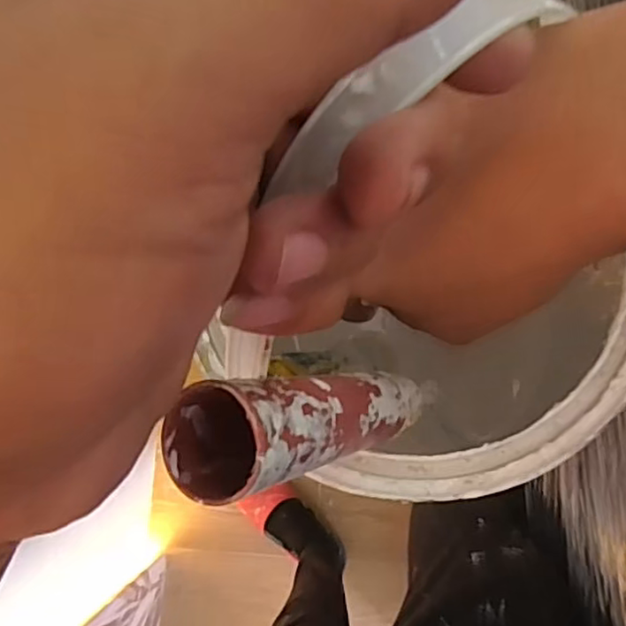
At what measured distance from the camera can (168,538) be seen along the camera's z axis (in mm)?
1425

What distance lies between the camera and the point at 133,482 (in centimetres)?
131.9

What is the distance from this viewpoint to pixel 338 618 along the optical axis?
39.68 inches

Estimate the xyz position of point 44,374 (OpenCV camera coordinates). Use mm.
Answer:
(-36, 8, 85)

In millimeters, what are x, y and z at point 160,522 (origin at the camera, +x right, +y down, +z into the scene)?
(-339, 467, 1416)

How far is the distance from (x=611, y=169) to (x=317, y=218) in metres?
0.075

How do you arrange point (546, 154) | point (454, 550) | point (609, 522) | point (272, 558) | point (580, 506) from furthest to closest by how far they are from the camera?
point (272, 558)
point (454, 550)
point (580, 506)
point (609, 522)
point (546, 154)

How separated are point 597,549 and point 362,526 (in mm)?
840

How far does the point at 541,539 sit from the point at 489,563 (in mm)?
95

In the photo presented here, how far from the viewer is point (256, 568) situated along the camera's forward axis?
4.453ft

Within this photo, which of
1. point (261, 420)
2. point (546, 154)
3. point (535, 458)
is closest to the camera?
point (261, 420)

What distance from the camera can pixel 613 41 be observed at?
14.3 centimetres

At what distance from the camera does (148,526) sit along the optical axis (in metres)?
1.384

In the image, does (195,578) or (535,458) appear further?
(195,578)

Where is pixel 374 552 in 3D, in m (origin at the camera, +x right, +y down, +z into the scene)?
(0.133, 0.518, 1.359)

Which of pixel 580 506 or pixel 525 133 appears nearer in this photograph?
pixel 525 133

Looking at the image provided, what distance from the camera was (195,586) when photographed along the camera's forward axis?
4.532 ft

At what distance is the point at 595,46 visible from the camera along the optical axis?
0.144 metres

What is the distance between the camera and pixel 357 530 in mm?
1379

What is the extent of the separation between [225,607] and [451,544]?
87.4 cm

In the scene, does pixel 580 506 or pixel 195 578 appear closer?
pixel 580 506

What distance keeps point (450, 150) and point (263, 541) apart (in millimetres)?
1305

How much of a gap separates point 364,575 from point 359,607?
66 millimetres
